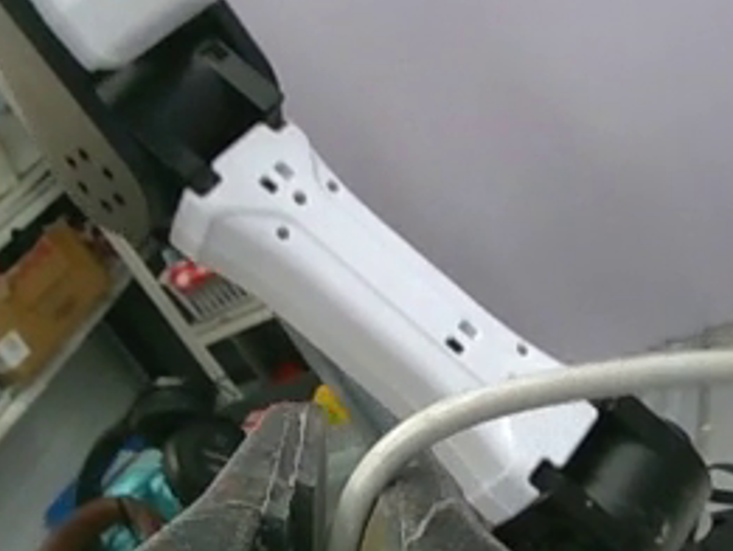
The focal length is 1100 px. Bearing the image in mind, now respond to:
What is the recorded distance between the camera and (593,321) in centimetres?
78.5

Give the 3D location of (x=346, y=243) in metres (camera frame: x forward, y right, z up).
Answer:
(0.469, -0.008, 0.014)

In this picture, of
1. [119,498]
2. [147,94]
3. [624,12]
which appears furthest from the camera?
[119,498]

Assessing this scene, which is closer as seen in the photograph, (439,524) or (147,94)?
(439,524)

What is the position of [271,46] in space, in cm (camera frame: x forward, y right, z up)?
(73.8, -6.3, 15.2)

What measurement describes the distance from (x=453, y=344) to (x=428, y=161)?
305 millimetres

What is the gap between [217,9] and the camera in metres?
0.473

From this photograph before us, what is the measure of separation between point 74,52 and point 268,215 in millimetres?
100

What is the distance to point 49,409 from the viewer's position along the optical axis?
9.788 feet

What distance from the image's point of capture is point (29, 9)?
0.435 metres

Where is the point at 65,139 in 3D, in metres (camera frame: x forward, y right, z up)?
(0.465, -0.125, 0.057)

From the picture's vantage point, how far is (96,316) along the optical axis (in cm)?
270.7

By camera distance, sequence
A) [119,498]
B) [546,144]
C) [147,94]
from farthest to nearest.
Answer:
[119,498]
[546,144]
[147,94]

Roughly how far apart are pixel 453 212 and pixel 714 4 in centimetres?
22.4

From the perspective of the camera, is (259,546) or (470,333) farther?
(470,333)

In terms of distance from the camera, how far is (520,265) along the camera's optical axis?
777 mm

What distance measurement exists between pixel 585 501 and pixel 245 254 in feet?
0.569

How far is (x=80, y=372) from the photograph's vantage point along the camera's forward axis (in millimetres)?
3106

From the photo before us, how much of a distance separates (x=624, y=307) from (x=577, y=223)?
0.074 m

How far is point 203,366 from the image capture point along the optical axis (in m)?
3.159

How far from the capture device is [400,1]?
69.6 cm

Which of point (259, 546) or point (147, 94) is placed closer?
point (259, 546)

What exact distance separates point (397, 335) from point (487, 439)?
0.057 metres
